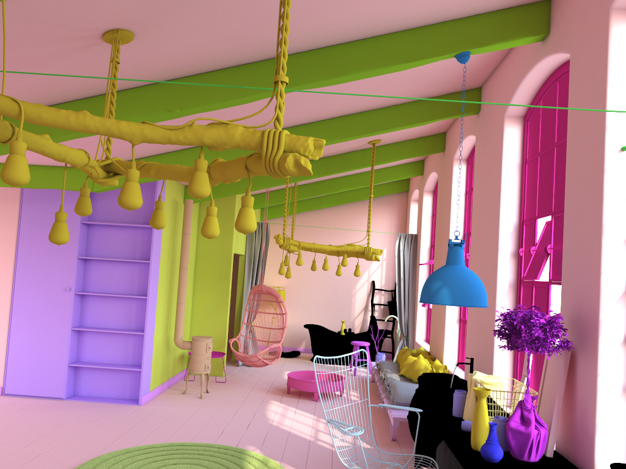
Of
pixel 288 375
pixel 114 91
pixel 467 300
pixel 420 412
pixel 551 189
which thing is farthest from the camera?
pixel 288 375

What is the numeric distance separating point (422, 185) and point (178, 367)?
5490mm

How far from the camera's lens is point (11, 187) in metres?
6.55

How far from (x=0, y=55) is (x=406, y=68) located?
2.90 metres

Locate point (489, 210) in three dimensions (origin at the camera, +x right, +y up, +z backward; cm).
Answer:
(183, 31, -560)

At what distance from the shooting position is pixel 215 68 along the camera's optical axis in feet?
14.0

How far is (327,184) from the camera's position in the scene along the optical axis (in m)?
10.3

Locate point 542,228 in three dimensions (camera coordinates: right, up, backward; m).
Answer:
(2.22, 0.12, -5.25)

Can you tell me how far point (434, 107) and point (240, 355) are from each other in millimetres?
4652

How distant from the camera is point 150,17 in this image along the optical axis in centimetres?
335

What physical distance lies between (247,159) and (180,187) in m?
5.91

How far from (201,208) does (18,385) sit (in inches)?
152

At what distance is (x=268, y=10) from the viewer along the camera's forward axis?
355 centimetres

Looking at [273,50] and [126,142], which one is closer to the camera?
[273,50]

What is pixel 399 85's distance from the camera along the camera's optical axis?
563 centimetres

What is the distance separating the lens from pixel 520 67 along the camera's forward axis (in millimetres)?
4894

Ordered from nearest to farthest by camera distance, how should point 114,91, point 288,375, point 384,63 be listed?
1. point 114,91
2. point 384,63
3. point 288,375

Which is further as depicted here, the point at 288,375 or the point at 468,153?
the point at 288,375

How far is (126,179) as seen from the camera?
229 cm

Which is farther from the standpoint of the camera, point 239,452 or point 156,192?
point 156,192

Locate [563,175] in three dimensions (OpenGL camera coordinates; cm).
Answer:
(201, 52, -435)

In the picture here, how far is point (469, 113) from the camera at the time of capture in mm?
6268

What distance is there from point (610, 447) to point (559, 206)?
1.96 metres
